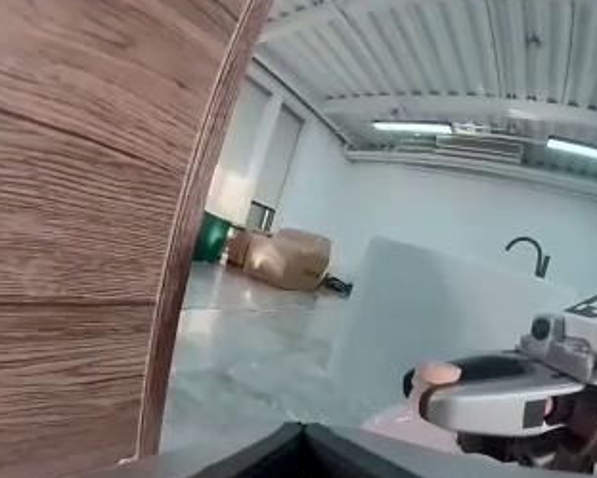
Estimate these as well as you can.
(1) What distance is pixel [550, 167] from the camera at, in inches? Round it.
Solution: Estimated at 149 in.
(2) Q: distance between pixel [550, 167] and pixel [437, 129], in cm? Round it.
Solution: Estimated: 215 cm.
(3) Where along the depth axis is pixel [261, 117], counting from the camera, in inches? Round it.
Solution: I'd estimate 165 in.
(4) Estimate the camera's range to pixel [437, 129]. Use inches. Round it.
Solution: Somewhere near 145 in.
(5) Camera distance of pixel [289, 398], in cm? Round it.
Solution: Somewhere near 77 cm.
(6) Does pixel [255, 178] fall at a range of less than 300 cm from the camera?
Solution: No.
